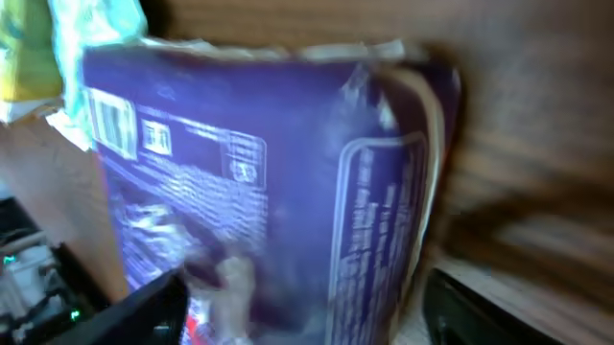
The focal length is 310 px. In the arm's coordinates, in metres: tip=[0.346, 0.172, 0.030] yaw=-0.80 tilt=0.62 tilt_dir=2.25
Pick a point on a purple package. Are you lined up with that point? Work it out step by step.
Purple package: at (259, 182)
Going straight down, the gripper lands at: (359, 230)
Gap right in the image ≈ -0.004 m
Gap up in the image ≈ 0.037 m
Image right, in the arm's axes = (cos(yaw), sin(yaw)) = (cos(-0.80), sin(-0.80)) = (0.697, -0.717)
Image up, in the arm's axes = (-sin(yaw), cos(yaw)) = (0.717, 0.697)
Move = gap right × image right + gap up × image up = -0.004 × (0.697, -0.717) + 0.037 × (0.717, 0.697) = (0.024, 0.029) m
Goal = tip + move = (0.346, 0.172) + (0.024, 0.029) = (0.370, 0.201) m
Length of the move = √(0.024² + 0.029²) = 0.038 m
Lined up (within 0.02 m)? 0.038 ≥ 0.02, so no
